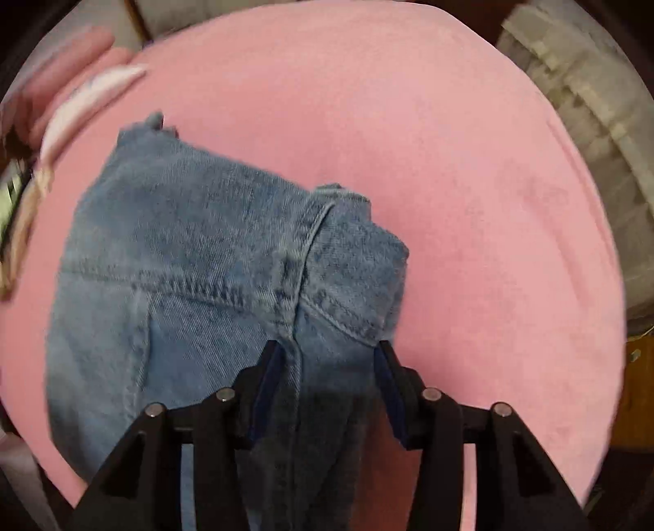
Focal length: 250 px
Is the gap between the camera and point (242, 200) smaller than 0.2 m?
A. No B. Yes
B
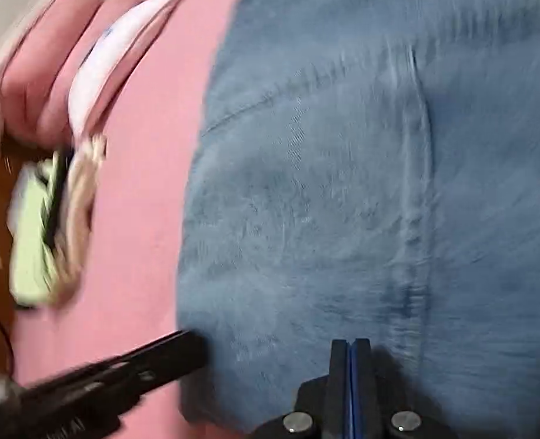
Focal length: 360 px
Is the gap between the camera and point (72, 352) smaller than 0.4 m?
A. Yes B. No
B
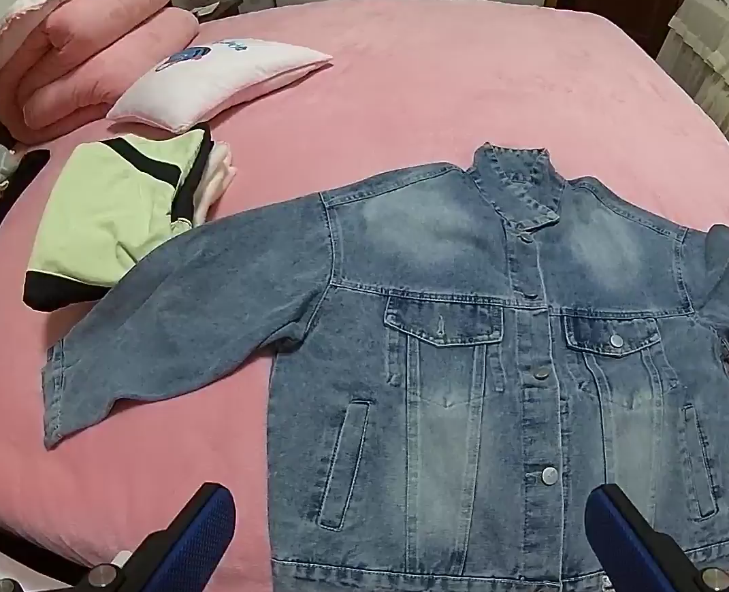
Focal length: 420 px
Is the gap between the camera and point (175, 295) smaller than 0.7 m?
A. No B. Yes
B
